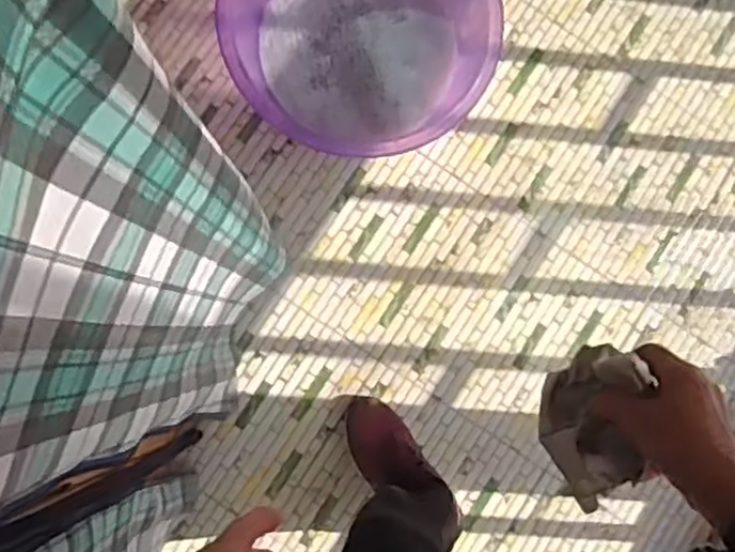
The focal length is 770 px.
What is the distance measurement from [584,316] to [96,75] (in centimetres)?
94.9

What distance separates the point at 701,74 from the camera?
1260 mm

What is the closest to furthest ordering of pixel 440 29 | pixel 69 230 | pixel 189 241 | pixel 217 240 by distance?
1. pixel 69 230
2. pixel 189 241
3. pixel 217 240
4. pixel 440 29

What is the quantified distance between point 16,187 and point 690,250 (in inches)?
43.05

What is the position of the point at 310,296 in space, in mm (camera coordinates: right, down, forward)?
(-85, 35, 1169)

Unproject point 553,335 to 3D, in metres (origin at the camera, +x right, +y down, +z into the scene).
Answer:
(0.293, 0.095, 1.183)

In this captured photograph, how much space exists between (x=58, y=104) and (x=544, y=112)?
97.9 centimetres

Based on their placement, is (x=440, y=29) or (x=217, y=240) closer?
(x=217, y=240)

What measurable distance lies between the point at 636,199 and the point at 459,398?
428 millimetres

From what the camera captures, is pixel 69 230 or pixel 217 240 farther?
pixel 217 240

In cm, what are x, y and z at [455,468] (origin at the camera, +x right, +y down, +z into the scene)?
(13.5, 29.4, 114.5)

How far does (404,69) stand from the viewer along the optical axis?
119.7cm

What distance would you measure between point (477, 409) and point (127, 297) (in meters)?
0.710

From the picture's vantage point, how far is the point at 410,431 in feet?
3.740

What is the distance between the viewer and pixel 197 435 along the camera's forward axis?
110.5 cm

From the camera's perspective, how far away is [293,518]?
1.134 meters

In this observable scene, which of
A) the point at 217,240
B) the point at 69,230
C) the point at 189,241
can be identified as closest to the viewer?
the point at 69,230

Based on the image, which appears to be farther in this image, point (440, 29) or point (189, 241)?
point (440, 29)

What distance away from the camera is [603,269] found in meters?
1.202

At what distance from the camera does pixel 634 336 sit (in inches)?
46.75

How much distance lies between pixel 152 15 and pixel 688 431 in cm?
104.8

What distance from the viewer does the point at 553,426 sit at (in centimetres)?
53.0

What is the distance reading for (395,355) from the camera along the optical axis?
117.0 centimetres
